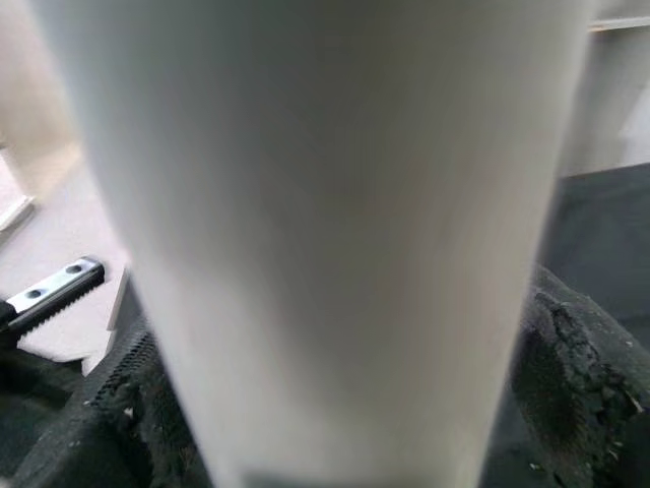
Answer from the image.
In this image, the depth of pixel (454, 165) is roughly 4.2cm.
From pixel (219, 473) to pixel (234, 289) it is 4.0cm.
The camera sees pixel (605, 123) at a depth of 90.0cm.
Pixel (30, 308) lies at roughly 17.0cm from the camera.
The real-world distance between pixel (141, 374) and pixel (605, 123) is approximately 109.3cm.
